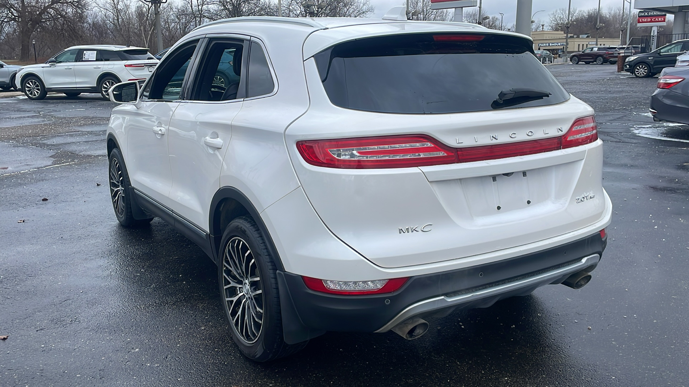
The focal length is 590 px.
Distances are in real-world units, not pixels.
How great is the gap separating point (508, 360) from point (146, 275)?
2753 mm

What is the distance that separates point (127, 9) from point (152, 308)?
74.6m

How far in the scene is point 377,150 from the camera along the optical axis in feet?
8.15

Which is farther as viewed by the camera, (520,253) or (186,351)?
(186,351)

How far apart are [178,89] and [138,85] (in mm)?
1133

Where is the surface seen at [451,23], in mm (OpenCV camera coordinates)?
(580, -929, 3189)

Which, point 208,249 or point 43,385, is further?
point 208,249

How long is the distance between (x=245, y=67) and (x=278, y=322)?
1476mm

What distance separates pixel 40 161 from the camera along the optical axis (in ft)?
31.0

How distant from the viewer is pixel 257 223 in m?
2.90

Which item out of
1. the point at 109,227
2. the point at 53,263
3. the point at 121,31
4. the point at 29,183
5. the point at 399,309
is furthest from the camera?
the point at 121,31

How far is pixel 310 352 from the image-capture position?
3287 mm

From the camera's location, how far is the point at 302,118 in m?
2.67

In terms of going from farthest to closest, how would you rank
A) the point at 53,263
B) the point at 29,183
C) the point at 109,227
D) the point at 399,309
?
the point at 29,183 → the point at 109,227 → the point at 53,263 → the point at 399,309

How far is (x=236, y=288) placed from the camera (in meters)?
3.29

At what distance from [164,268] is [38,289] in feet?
2.91

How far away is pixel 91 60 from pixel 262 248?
792 inches

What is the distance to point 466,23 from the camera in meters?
3.33

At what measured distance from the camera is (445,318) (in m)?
3.68

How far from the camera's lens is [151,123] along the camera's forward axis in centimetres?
442

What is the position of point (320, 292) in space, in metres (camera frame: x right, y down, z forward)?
(-0.11, 0.44, 2.61)

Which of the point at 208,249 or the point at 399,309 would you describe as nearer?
the point at 399,309

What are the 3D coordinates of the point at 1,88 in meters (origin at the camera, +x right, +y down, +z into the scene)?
(-16.17, -4.96, 27.61)
